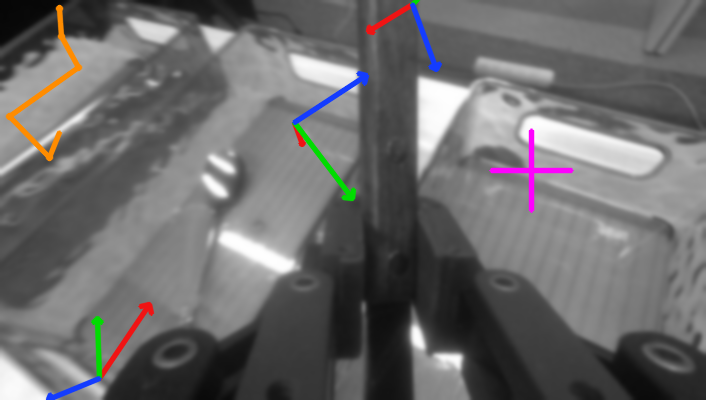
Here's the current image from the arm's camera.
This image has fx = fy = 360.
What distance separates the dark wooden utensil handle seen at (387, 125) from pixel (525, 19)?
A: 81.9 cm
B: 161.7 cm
B
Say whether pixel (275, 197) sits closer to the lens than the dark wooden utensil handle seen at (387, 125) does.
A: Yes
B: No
B
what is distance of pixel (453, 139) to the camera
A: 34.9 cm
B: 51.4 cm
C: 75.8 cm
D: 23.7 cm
D
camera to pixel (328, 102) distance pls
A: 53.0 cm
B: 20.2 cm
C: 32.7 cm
C
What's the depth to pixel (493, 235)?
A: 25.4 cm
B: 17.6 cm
A
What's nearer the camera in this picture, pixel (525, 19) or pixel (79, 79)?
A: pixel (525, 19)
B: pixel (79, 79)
B
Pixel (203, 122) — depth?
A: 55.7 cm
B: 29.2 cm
B
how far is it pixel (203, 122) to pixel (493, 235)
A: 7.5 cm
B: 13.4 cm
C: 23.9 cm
C
